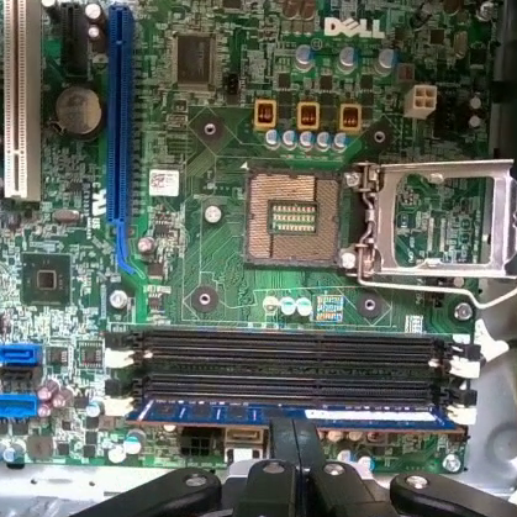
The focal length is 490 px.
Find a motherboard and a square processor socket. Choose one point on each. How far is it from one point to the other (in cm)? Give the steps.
Motherboard: at (159, 212), depth ≈ 21.7 cm
Square processor socket: at (294, 209), depth ≈ 21.6 cm
Offset in the image plane ≈ 6.0 cm
Depth offset = 21.7 − 21.6 = 0.1 cm
Total distance = √(offset in the image plane² + depth offset²) = √(6.0² + 0.1²) = 6.0 cm
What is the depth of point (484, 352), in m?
0.22
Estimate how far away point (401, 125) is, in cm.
21.4
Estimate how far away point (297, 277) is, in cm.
22.0
